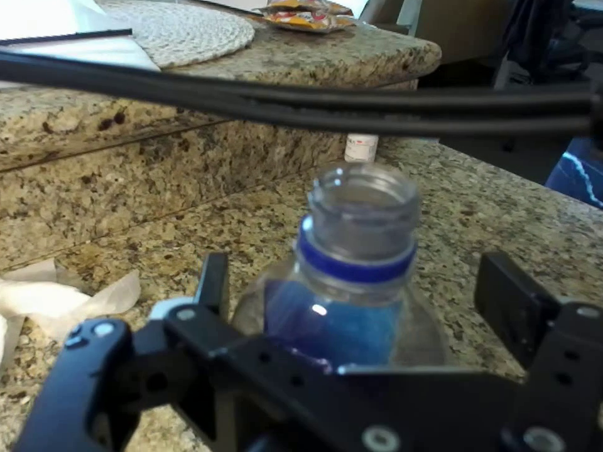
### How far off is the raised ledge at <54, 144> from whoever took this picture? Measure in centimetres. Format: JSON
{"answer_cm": 30.1}

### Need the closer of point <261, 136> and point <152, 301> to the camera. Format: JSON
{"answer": "point <152, 301>"}

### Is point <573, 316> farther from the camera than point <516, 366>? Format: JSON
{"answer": false}

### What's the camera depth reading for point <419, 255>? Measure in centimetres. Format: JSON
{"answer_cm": 40.2}

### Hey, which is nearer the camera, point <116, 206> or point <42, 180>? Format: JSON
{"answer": "point <42, 180>"}

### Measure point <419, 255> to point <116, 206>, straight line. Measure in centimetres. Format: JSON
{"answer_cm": 25.7}

